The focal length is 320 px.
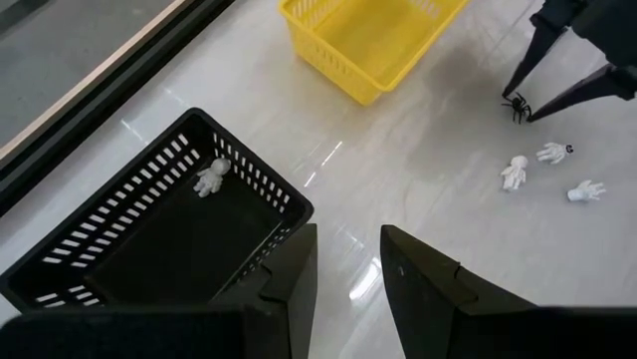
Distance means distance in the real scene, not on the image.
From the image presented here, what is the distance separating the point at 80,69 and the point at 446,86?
1.228 metres

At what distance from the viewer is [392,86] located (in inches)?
9.66

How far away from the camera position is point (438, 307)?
6.5cm

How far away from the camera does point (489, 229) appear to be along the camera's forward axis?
0.287m

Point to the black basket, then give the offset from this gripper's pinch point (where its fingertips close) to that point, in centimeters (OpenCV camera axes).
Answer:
[159,229], offset (-13.5, 1.7, 13.8)

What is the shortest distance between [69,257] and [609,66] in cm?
42.7

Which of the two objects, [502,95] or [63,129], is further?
[502,95]

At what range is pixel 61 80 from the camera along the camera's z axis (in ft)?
3.424

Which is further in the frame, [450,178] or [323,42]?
[450,178]

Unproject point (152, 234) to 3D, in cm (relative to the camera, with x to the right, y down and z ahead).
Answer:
(-13.0, 4.0, 24.6)

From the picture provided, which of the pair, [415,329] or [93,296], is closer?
[415,329]

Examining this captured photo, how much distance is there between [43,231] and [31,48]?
119.1 centimetres

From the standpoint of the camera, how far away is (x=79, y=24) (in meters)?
1.093

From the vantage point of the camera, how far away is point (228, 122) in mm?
283

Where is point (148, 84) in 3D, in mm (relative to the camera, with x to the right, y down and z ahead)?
(-152, -87, 282)

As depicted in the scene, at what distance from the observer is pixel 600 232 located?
0.300 m

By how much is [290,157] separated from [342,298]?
126 millimetres

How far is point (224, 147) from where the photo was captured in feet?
0.765
